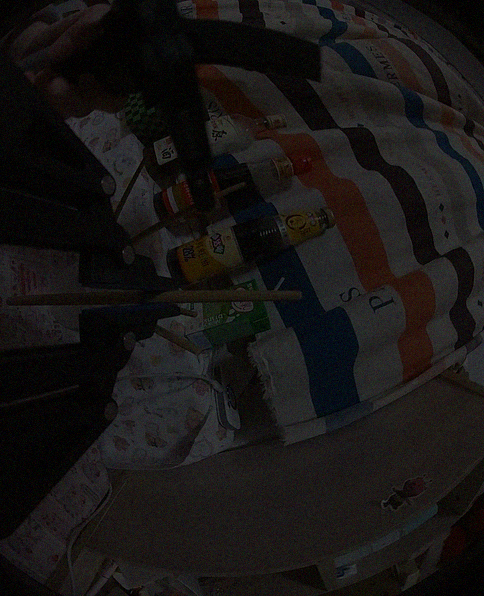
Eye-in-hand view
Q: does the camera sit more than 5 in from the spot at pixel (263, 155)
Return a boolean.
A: True
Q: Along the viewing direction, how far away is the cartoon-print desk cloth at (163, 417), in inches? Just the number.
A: 11
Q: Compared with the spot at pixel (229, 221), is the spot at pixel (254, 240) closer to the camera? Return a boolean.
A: True
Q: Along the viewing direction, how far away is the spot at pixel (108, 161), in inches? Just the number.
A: 11
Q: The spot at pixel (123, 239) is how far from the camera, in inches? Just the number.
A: 3
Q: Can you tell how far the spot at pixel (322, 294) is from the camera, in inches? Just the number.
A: 13
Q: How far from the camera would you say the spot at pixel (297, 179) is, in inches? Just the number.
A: 14
